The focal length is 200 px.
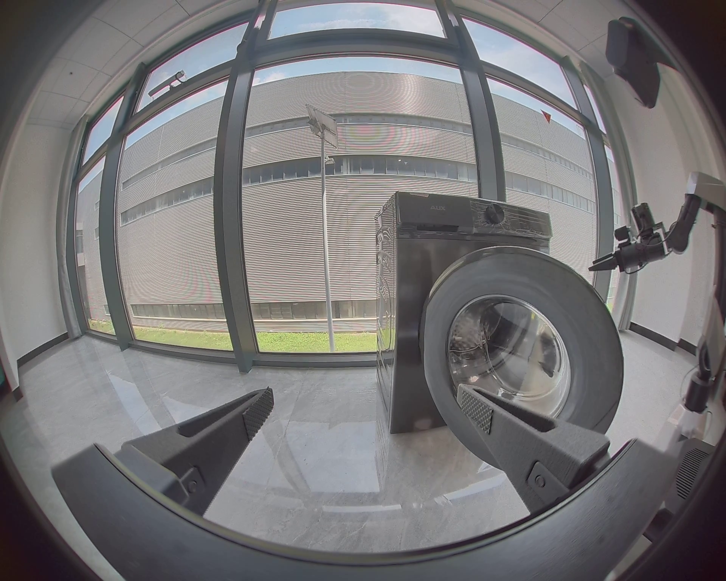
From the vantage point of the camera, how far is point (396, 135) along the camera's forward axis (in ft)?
3.169

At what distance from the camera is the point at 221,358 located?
114.8cm

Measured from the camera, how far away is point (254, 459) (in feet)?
1.752

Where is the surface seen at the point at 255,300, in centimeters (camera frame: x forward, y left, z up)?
(116.0, 67.8, -6.9)

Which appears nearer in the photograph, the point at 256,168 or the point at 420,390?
the point at 420,390

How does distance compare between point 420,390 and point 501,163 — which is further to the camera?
point 501,163

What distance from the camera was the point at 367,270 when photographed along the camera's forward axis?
113.3cm

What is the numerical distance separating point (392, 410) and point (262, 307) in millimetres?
968

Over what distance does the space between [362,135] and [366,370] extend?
54.78 inches

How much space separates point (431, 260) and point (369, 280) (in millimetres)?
640

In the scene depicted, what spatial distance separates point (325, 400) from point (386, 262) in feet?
2.416

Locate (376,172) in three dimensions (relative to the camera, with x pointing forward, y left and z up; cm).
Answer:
(101.5, -8.1, 66.3)

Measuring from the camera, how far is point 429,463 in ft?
1.760

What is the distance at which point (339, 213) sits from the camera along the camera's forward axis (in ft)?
3.485

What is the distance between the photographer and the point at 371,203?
1052mm

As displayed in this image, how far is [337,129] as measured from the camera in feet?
3.122

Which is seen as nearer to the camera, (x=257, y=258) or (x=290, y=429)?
(x=290, y=429)

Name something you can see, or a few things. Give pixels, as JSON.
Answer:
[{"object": "door", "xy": [521, 347]}]
